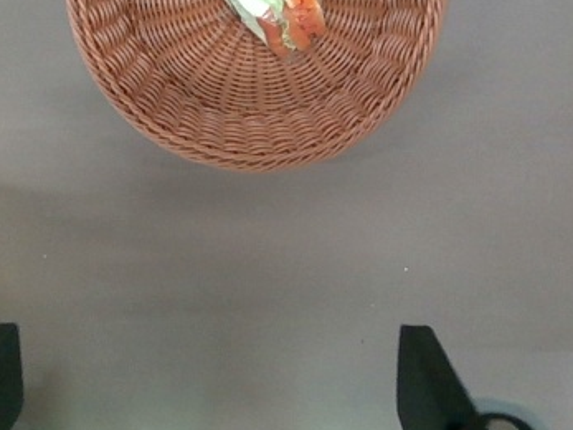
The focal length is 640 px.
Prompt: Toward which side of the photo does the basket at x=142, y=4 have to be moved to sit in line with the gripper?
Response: right

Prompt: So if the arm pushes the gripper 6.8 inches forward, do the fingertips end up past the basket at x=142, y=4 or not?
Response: No

